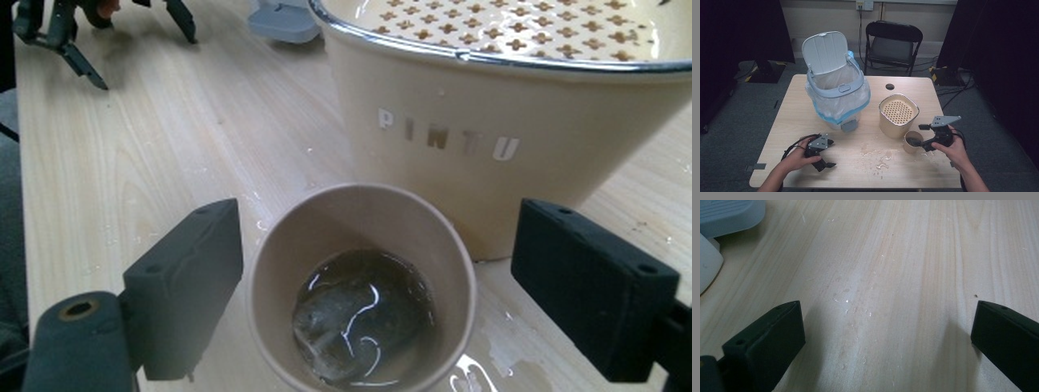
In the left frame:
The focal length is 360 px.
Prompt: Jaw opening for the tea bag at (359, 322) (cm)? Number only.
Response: 6

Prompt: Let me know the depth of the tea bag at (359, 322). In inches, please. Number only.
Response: 6

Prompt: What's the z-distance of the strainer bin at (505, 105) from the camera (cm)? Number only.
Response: 11

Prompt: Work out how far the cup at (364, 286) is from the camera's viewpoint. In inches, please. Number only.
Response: 6

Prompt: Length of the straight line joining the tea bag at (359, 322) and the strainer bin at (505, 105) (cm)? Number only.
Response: 10

